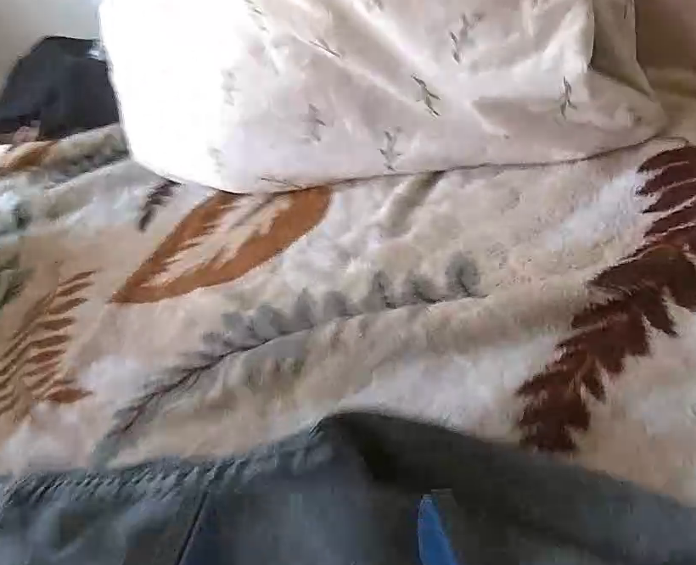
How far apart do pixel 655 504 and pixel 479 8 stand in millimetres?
219

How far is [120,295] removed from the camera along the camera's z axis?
0.346 m

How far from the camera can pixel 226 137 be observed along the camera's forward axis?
1.038ft

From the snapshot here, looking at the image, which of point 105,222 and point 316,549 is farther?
point 105,222

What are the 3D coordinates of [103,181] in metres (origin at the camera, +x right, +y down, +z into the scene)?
(-0.226, -0.103, 0.449)

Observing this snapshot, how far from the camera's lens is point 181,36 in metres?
0.305

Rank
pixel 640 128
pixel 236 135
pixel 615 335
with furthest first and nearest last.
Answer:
pixel 236 135 → pixel 640 128 → pixel 615 335

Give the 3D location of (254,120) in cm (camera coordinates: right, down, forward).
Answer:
(-5.4, -9.9, 30.0)

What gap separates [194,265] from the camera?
13.06 inches

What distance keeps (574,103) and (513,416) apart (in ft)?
0.455

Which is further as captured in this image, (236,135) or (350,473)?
(236,135)

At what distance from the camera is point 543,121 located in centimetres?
23.0

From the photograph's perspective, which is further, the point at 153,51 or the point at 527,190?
the point at 153,51

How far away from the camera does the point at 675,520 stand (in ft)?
0.412

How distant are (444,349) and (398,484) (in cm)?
6.7

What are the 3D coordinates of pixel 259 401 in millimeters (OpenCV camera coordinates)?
(-41, 55, 236)

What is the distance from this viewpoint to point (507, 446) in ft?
0.526

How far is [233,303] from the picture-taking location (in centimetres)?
28.9

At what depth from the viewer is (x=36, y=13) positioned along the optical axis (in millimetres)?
792

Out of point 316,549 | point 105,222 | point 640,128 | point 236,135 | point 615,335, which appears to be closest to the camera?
point 316,549

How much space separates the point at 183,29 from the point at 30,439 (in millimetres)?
290

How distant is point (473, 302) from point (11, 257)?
49.4 centimetres

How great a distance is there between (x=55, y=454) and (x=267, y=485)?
7.61 inches
